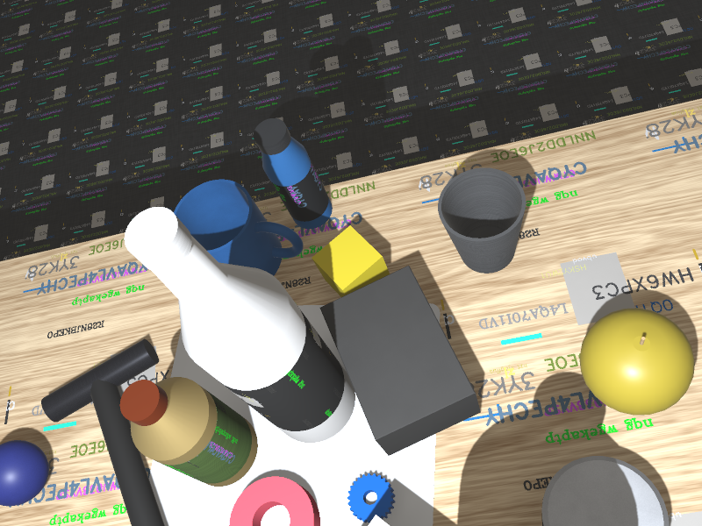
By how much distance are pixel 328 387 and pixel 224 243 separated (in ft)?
0.793

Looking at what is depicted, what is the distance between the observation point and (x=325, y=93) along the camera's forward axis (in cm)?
200.4

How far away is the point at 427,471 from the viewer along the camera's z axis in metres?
0.565

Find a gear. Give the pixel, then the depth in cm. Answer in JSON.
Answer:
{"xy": [362, 492], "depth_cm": 56.1}

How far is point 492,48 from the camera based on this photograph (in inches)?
76.10

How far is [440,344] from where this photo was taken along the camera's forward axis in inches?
21.79

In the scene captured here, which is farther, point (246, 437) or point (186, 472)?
point (246, 437)

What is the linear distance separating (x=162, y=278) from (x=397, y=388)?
0.236 meters

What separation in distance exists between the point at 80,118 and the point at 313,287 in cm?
180.2

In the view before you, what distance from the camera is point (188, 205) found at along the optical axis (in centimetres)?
65.6

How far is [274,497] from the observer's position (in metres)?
0.566

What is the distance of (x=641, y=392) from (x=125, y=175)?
1.804 metres

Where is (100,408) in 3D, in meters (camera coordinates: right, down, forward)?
(-0.229, 0.134, 0.635)

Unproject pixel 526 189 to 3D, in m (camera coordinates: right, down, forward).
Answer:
(0.168, -0.070, 0.665)

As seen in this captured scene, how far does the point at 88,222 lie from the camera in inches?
78.30

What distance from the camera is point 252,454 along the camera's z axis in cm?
59.7

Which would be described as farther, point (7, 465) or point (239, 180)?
point (239, 180)

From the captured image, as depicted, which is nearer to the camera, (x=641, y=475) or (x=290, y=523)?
(x=641, y=475)

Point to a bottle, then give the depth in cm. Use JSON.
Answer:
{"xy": [189, 430], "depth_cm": 50.7}
